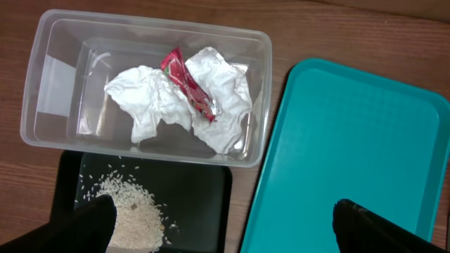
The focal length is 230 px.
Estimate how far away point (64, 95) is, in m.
0.35
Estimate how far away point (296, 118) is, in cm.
40.7
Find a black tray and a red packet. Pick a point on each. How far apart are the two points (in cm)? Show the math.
Black tray: pixel (190, 186), depth ≈ 39.2 cm
Red packet: pixel (172, 64), depth ≈ 36.7 cm
Difference in the image plane ≈ 20.4 cm
Depth difference = 39.2 - 36.7 = 2.5 cm
Distance = √(difference in the image plane² + depth difference²) = √(20.4² + 2.5²) = 20.6 cm
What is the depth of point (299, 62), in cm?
40.1
